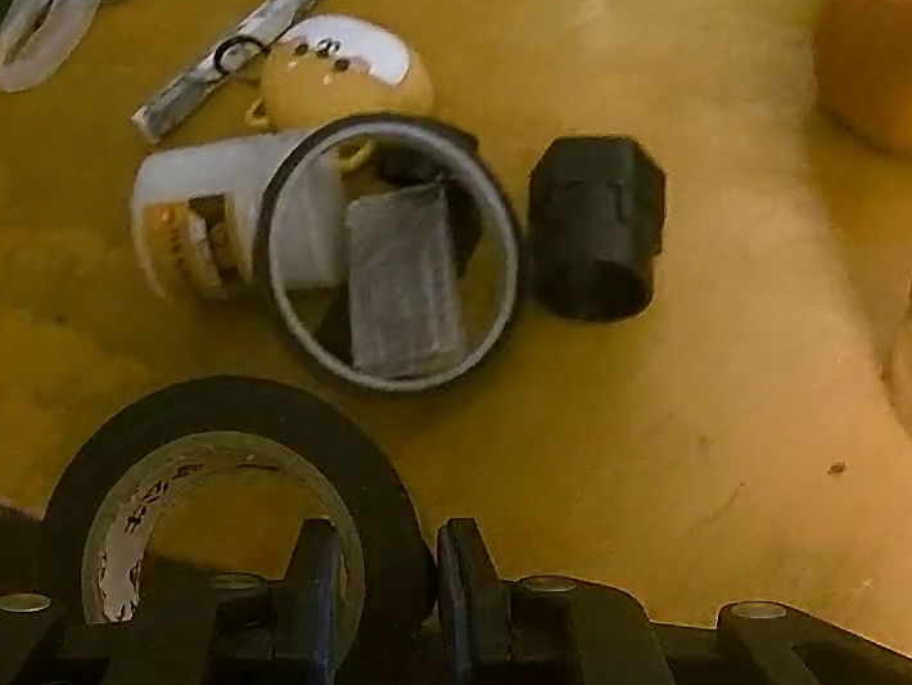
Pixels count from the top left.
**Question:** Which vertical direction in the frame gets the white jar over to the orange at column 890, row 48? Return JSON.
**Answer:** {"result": "up"}

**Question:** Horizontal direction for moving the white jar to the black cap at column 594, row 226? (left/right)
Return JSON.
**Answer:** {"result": "right"}

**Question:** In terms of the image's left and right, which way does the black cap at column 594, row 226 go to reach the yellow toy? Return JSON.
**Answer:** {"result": "left"}

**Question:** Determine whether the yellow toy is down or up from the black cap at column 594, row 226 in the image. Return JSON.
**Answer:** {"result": "up"}

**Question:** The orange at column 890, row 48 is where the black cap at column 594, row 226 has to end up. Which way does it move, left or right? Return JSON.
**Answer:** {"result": "right"}

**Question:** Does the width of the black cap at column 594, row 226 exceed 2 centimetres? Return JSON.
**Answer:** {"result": true}

